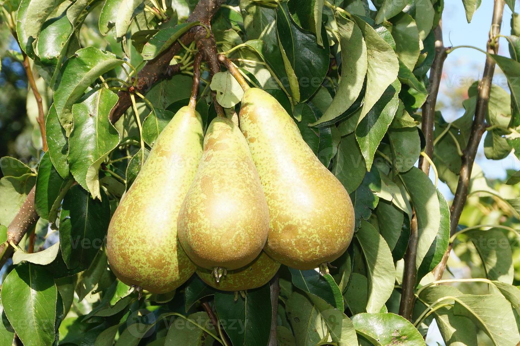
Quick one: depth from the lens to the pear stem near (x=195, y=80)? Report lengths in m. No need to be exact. About 0.51 m
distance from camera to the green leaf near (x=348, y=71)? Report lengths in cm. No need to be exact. About 51 cm
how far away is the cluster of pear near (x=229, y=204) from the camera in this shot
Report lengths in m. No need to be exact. About 0.43 m
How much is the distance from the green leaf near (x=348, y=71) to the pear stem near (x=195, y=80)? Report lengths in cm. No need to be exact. About 10 cm
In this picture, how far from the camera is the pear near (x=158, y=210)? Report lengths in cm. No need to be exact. About 46 cm
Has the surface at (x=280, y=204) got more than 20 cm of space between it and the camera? Yes
